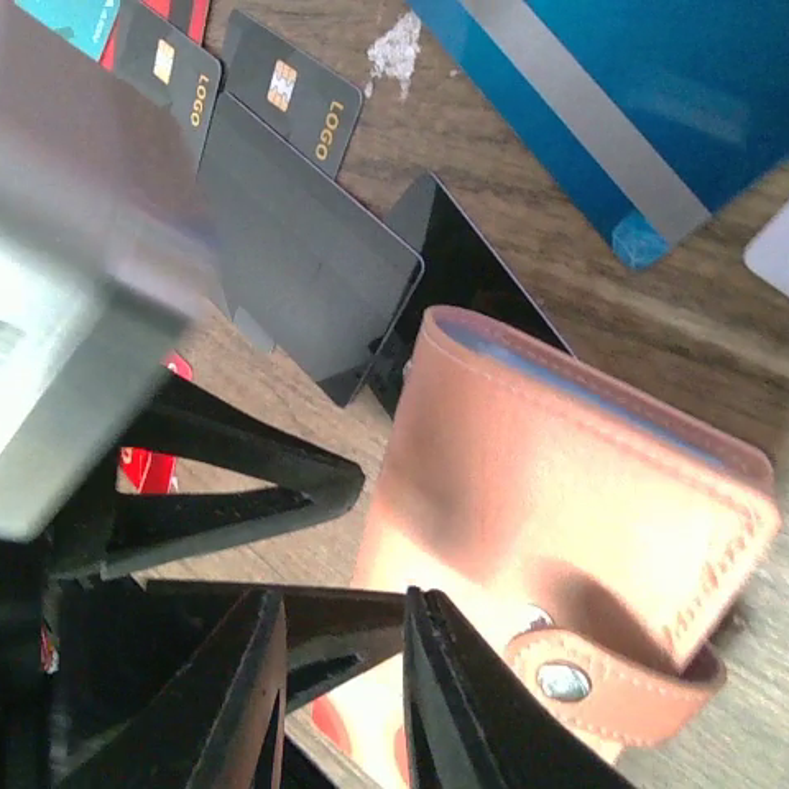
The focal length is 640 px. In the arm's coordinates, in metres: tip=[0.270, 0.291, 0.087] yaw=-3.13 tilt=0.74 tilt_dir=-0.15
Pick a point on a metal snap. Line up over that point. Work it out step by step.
Metal snap: at (561, 681)
Spot straight below the gripper: (520, 498)
Gap right in the image ≈ 0.017 m
Gap up in the image ≈ -0.032 m
Image right, in the arm's axes = (cos(yaw), sin(yaw)) = (cos(-3.13), sin(-3.13)) = (-1.000, -0.012)
Image up, in the arm's axes = (-sin(yaw), cos(yaw)) = (0.012, -1.000)
Move = gap right × image right + gap up × image up = 0.017 × (-1.000, -0.012) + (-0.032) × (0.012, -1.000) = (-0.017, 0.032) m
Target = tip + move = (0.270, 0.291) + (-0.017, 0.032) = (0.253, 0.323) m
Length of the move = √((-0.017)² + 0.032²) = 0.036 m
Lined up to begin with (within 0.02 m)? 0.036 ≥ 0.02, so no
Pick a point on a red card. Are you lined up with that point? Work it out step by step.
Red card: at (148, 469)
Spot straight below the gripper: (520, 498)
Gap right in the image ≈ -0.182 m
Gap up in the image ≈ -0.059 m (as if seen from straight overhead; perspective puts the point's pixel above the landing spot)
Image right, in the arm's axes = (cos(yaw), sin(yaw)) = (cos(-3.13), sin(-3.13)) = (-1.000, -0.012)
Image up, in the arm's axes = (-sin(yaw), cos(yaw)) = (0.012, -1.000)
Move = gap right × image right + gap up × image up = -0.182 × (-1.000, -0.012) + (-0.059) × (0.012, -1.000) = (0.181, 0.061) m
Target = tip + move = (0.270, 0.291) + (0.181, 0.061) = (0.451, 0.352) m
Length of the move = √(0.181² + 0.061²) = 0.191 m
Lined up (within 0.02 m)? 0.191 ≥ 0.02, so no
